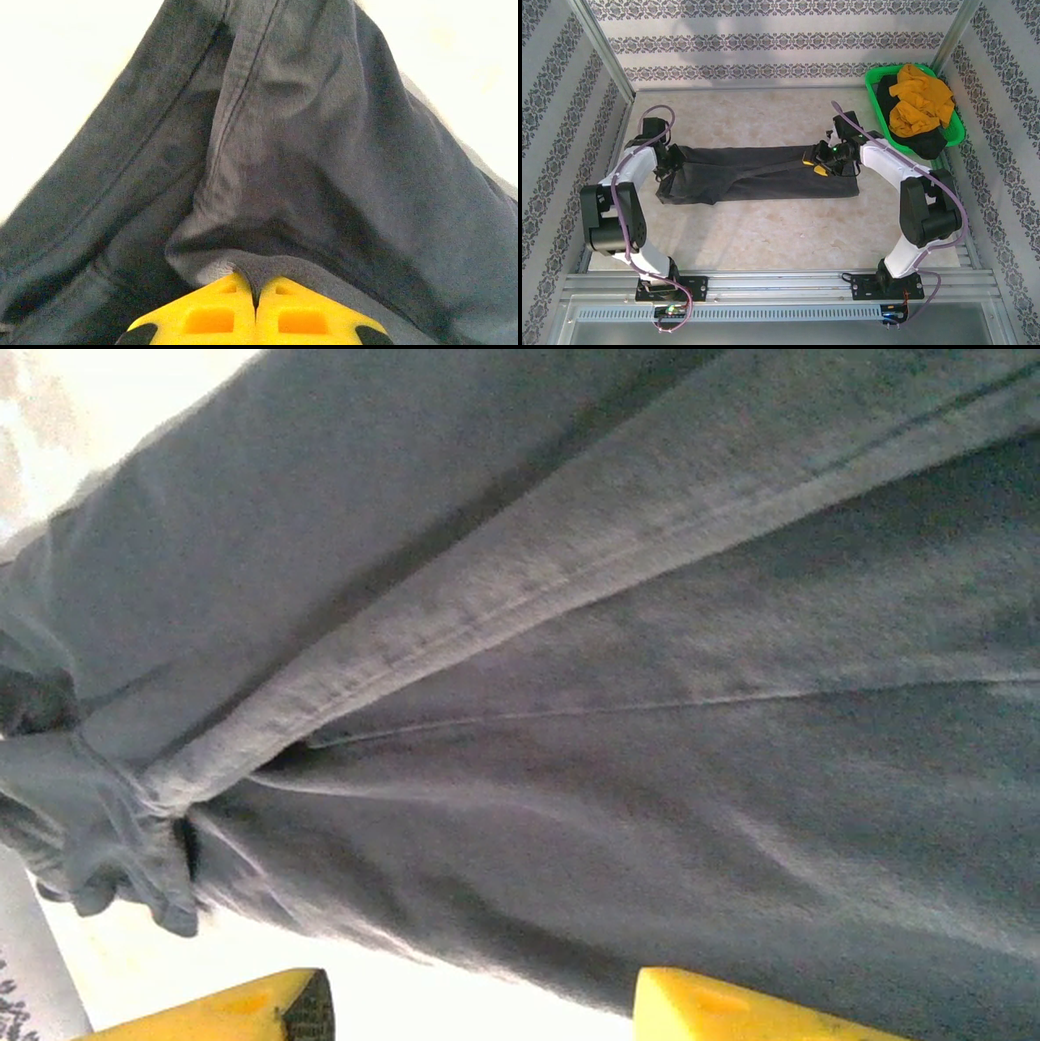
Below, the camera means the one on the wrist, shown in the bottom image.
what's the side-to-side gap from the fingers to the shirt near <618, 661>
0.034 m to the right
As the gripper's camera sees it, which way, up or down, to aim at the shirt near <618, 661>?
up
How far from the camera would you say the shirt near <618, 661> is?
0.169 m
